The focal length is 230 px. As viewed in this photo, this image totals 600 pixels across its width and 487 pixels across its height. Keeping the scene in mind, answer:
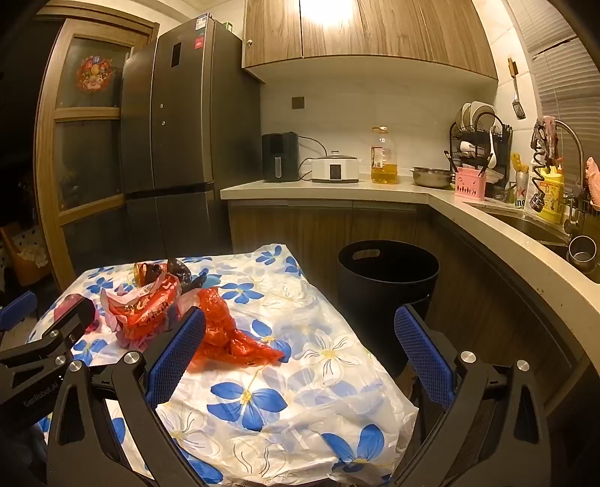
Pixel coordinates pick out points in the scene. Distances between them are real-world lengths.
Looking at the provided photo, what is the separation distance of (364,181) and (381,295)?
3.408ft

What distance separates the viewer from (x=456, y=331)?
525mm

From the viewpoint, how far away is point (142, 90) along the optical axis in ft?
2.818

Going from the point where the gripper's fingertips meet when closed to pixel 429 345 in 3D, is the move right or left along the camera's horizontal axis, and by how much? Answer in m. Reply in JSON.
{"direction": "right", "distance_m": 0.052}

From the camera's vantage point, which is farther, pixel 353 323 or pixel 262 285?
pixel 262 285

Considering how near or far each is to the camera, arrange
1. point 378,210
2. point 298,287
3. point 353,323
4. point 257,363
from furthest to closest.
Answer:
point 378,210 → point 298,287 → point 353,323 → point 257,363

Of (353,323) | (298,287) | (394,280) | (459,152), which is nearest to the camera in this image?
(353,323)

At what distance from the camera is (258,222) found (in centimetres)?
111.1

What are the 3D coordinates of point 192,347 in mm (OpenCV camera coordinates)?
(-50, 49, 94)

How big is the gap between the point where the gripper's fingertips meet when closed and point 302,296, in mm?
350

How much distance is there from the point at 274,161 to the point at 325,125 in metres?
0.457

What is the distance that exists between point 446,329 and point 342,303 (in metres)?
0.440

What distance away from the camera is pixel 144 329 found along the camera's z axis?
0.909 ft

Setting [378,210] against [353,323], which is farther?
[378,210]

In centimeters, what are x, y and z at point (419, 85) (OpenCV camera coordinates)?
(79.6, -105.1, 110.7)

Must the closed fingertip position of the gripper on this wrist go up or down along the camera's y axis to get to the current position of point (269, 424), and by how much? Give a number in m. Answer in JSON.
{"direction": "down", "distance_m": 0.176}

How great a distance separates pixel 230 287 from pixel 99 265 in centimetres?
123.9

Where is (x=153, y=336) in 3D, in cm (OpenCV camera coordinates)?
(-23.4, 14.7, 30.0)

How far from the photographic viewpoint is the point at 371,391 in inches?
9.49

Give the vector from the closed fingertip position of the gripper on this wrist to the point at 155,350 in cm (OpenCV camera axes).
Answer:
(-5.8, 0.5, -5.7)

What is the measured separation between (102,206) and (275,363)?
142.0 cm

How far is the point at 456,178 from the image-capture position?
85.3cm

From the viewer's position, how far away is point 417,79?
107.6 centimetres

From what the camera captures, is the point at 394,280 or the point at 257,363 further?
the point at 394,280

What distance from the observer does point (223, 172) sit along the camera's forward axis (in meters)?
1.096

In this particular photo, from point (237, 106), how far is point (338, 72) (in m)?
0.671

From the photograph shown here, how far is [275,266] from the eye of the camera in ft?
2.051
